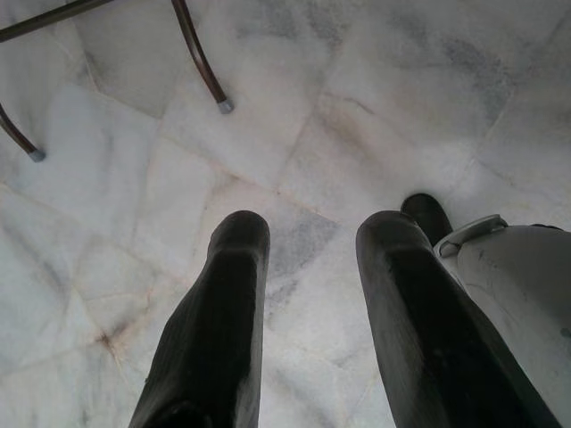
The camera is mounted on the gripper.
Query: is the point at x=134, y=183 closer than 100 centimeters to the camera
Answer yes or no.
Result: Yes
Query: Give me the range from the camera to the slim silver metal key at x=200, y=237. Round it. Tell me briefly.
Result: I can't tell, because I don't see any slim silver metal key.
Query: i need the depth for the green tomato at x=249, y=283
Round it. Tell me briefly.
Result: No green tomato in view, so I can't say.
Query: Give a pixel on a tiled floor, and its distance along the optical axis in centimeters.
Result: x=134, y=197, 71 centimeters
